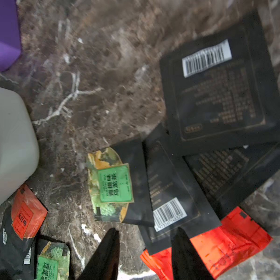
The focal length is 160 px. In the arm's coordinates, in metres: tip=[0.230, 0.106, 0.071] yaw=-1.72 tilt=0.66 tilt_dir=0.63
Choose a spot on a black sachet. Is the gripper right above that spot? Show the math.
Black sachet: pixel (172, 218)
Going straight down, the gripper lands at: (172, 203)
Offset right in the picture: about 0.001 m
Offset up in the picture: about -0.013 m
Picture right, in the arm's axes = (cos(yaw), sin(yaw)) = (cos(-1.72), sin(-1.72)) = (-0.149, -0.989)
Picture up, in the arm's axes = (-sin(yaw), cos(yaw)) = (0.989, -0.149)
Move = offset right * picture right + offset up * picture up = 0.001 * (-0.149, -0.989) + (-0.013) * (0.989, -0.149) = (-0.013, 0.001) m
Goal = tip + move = (0.230, 0.106) + (-0.013, 0.001) = (0.217, 0.107) m
Length of the move = sqrt((-0.013)^2 + 0.001^2) = 0.013 m
Lined up (within 0.02 m)? 0.013 < 0.02, so yes
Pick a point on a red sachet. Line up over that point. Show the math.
Red sachet: pixel (230, 244)
Going straight down, the gripper lands at: (172, 203)
Offset right in the picture: about 0.047 m
Offset up in the picture: about -0.020 m
Picture right, in the arm's axes = (cos(yaw), sin(yaw)) = (cos(-1.72), sin(-1.72)) = (-0.149, -0.989)
Picture up, in the arm's axes = (-sin(yaw), cos(yaw)) = (0.989, -0.149)
Move = offset right * picture right + offset up * picture up = 0.047 * (-0.149, -0.989) + (-0.020) * (0.989, -0.149) = (-0.027, -0.044) m
Goal = tip + move = (0.230, 0.106) + (-0.027, -0.044) = (0.203, 0.062) m
Length of the move = sqrt((-0.027)^2 + (-0.044)^2) = 0.052 m
Already lined up (within 0.02 m)? 0.052 >= 0.02, so no
